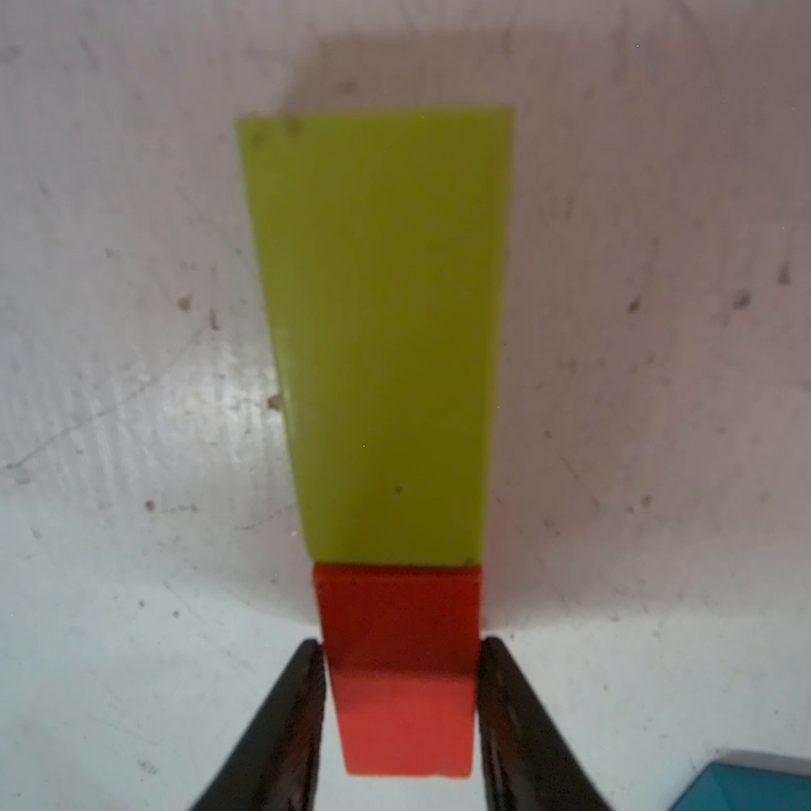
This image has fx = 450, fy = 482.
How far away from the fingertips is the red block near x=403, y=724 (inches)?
It measures 0.5 inches.
